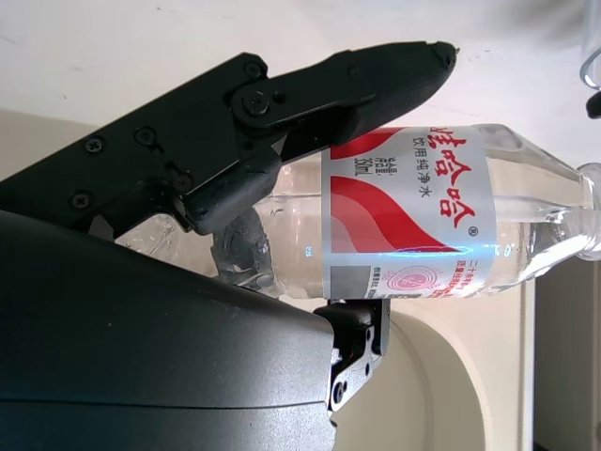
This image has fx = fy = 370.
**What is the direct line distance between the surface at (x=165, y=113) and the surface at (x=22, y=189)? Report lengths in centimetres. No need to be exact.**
about 3cm

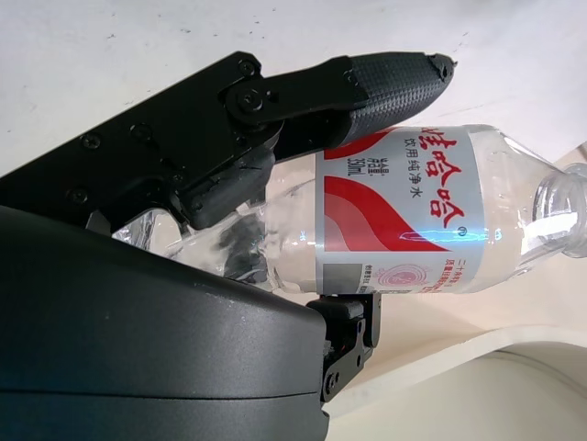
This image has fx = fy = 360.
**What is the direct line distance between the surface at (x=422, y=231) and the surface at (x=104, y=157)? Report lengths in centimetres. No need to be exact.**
about 8cm

